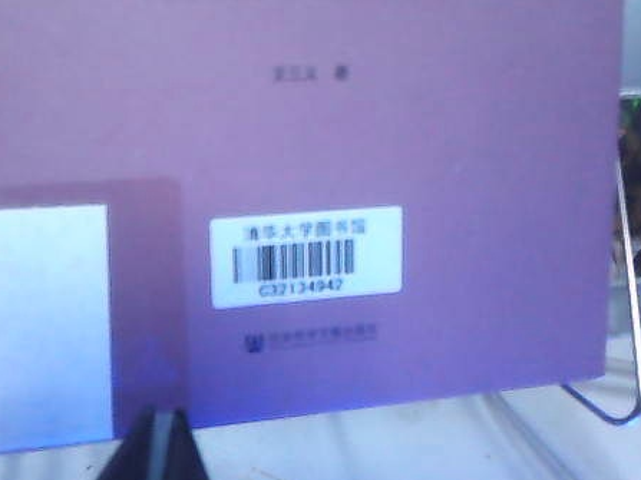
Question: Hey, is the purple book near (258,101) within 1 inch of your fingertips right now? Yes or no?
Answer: No.

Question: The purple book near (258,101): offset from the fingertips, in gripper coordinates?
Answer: 15 mm right; 28 mm up; 52 mm forward.

